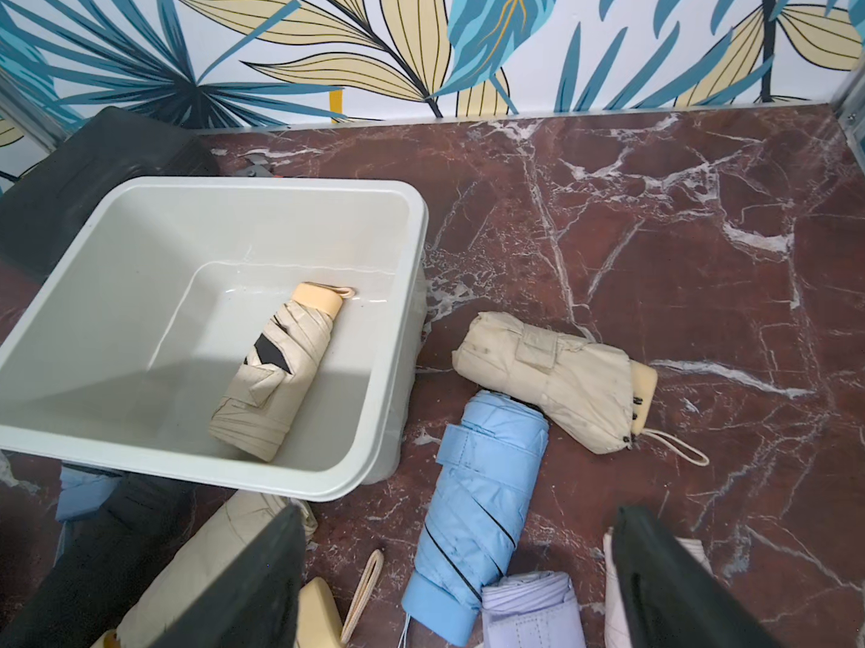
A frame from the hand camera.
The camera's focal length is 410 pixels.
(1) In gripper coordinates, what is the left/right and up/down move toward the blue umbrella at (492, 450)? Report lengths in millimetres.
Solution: right by 23 mm, down by 158 mm
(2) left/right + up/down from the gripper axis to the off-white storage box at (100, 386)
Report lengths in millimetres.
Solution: left by 311 mm, down by 136 mm
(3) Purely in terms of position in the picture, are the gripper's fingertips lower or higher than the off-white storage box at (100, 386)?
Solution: lower
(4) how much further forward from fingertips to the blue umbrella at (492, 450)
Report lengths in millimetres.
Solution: 172 mm
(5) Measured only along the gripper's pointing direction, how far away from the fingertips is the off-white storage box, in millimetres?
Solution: 214 mm
